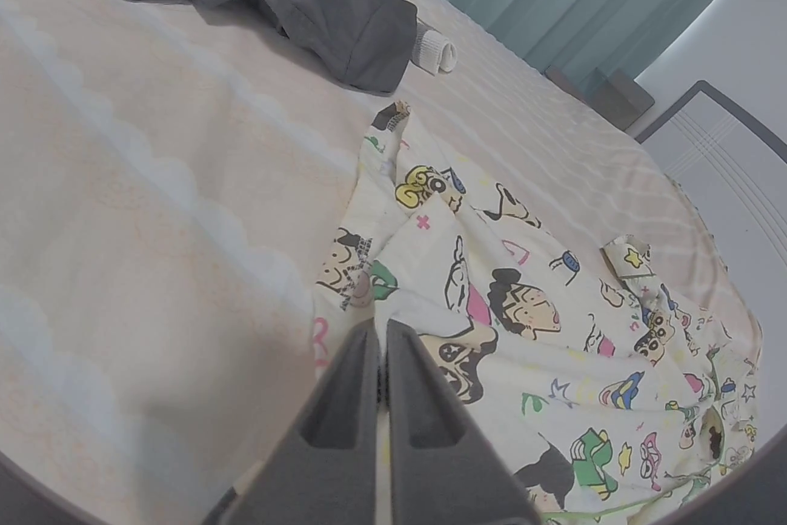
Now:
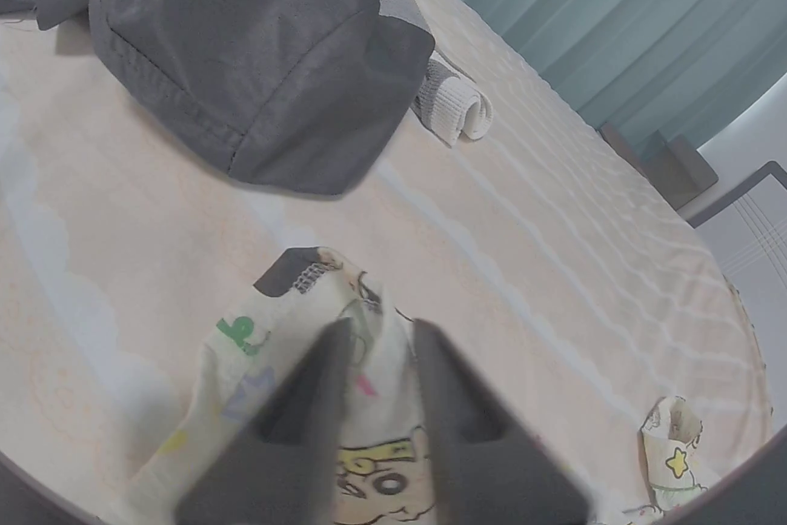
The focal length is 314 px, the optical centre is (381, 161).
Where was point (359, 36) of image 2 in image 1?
[390, 8]
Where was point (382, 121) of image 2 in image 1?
[405, 54]
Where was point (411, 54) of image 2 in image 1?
[411, 17]
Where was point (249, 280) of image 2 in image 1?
[367, 123]
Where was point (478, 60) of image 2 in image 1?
[436, 21]
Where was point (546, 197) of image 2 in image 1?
[502, 108]
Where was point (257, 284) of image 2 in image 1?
[372, 124]
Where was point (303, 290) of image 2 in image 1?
[392, 128]
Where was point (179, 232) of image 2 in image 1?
[331, 106]
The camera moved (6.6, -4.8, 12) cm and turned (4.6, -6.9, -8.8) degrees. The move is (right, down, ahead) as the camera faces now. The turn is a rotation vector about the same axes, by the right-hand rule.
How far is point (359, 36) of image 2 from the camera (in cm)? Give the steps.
In image 1: (390, 8)
Lens distortion: too large to triangulate
Depth ~ 13.6 cm
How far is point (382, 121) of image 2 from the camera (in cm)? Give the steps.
In image 1: (405, 54)
Lens distortion: small
With the camera's turn undone = (405, 54) rotated by (-4.6, 6.9, 8.8) degrees = (457, 87)
Disparity in x = 457 - 382 = 75 px
Pixels from centre = 457 - 381 = 76 px
Depth = (focal length * move right - pixels from centre * move ahead) / disparity = (314 * 6.6 - 76 * 12) / 75 = (2072.4 - 912) / 75 = 1160.4 / 75 = 15.5 cm
